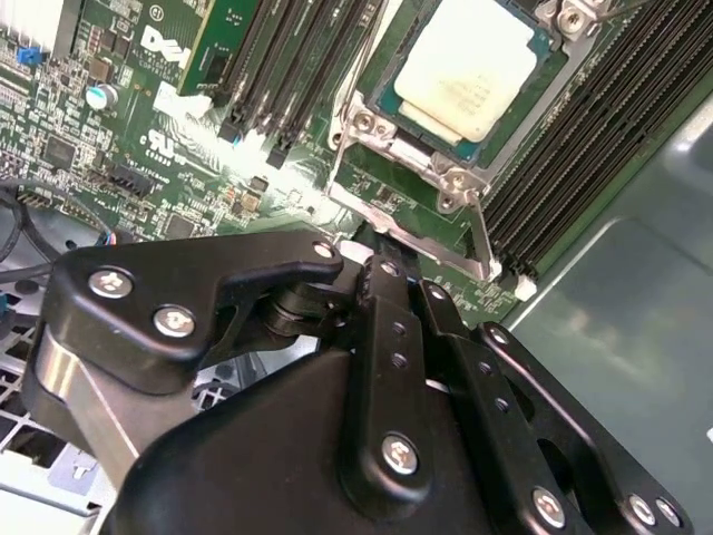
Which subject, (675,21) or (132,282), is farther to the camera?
(675,21)

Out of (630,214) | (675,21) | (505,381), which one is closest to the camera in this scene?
(505,381)

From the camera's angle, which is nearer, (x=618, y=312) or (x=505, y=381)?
(x=505, y=381)

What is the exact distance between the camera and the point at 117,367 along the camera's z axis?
6.5 centimetres

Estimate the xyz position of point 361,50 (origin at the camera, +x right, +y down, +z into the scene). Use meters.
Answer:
(0.003, -0.082, 0.167)

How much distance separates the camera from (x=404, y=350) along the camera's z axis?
0.087 meters

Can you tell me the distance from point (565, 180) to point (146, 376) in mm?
183

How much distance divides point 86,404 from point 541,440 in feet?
0.305

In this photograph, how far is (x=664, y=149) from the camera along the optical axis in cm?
18.4

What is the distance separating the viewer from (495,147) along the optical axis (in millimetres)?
182

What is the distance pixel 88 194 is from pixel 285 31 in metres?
0.115

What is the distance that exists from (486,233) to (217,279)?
0.137m

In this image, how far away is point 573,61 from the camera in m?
0.168

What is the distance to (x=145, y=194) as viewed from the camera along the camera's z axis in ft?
0.640

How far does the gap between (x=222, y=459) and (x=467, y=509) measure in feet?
0.124

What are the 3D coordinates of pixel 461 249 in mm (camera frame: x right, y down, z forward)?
(51, -8, 209)

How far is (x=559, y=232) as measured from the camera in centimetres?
20.2

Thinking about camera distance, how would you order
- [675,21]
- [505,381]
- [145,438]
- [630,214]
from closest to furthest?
[145,438] < [505,381] < [675,21] < [630,214]

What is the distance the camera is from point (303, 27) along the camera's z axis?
16.3 centimetres

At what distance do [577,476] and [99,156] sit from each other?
20.5cm

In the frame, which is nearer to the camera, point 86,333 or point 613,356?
point 86,333

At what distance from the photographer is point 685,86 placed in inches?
6.79

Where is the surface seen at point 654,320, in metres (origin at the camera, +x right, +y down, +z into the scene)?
(0.106, 0.019, 0.154)
